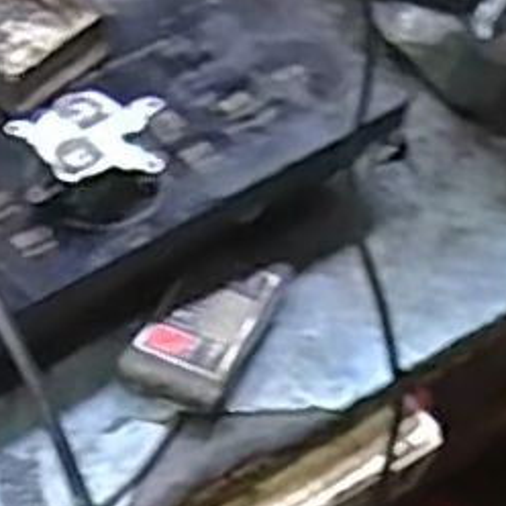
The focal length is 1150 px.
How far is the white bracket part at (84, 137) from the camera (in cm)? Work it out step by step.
Opposite edges: (4, 126), (164, 109)
Real size ≈ 6.5 cm
Apparent size = √((164 - 4)² + (126 - 109)²) = 161 px
Distance from the camera = focal length · real size / apparent size = 1150 · 6.5 / 161 = 46.4 cm
